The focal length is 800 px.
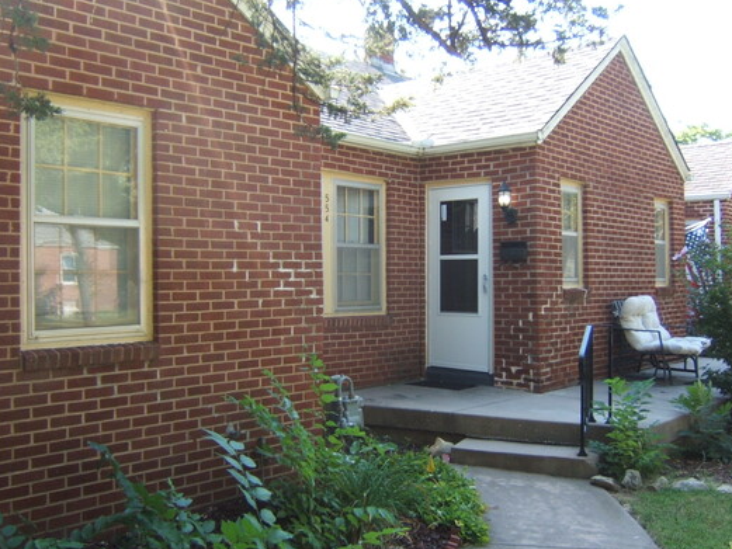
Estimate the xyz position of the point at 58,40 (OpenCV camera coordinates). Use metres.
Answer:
(-1.88, -1.43, 4.83)

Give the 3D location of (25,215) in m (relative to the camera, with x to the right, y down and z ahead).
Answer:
(-2.04, -0.35, 4.72)

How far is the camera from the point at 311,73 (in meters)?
5.65

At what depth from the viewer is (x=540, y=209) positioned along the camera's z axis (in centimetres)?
961

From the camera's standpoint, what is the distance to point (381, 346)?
9.93 metres

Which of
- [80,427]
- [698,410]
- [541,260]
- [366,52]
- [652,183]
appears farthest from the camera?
[652,183]

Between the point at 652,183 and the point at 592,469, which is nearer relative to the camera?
the point at 592,469

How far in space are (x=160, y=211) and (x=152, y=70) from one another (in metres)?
0.95

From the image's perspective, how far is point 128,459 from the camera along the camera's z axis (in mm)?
5102

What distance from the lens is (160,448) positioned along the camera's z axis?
528 centimetres

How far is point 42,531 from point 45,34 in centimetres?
297

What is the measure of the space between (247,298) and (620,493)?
3461 mm

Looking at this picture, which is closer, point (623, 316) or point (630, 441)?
point (630, 441)

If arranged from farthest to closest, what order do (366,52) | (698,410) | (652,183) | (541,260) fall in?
(652,183), (541,260), (698,410), (366,52)

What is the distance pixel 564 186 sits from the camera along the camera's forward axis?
1039 cm

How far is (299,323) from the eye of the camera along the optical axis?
6232 millimetres

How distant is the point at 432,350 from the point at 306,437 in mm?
5650

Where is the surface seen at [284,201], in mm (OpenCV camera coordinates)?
(-630, -564, 6162)

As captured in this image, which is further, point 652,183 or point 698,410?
point 652,183

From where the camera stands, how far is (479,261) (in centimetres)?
1012

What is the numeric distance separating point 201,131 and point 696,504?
4.69 m

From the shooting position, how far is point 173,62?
17.9 ft

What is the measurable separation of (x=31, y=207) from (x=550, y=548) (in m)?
3.96
